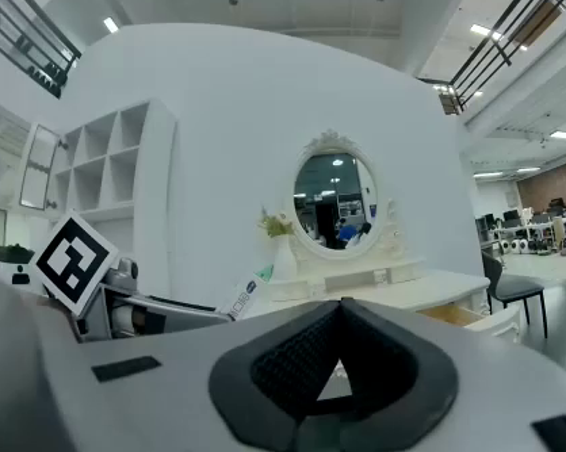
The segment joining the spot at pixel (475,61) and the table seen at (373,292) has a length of 410.8 cm.
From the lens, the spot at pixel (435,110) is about 100.0 cm away.
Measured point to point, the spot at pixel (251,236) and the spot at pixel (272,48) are 135.5 cm apart.
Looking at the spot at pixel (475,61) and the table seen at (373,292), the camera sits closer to the table seen at (373,292).
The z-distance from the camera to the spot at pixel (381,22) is 288.4 cm.
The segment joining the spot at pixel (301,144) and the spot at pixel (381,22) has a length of 484.2 cm.
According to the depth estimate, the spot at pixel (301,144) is 108.6 cm from the camera.
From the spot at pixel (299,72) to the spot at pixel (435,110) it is 98.7 cm.
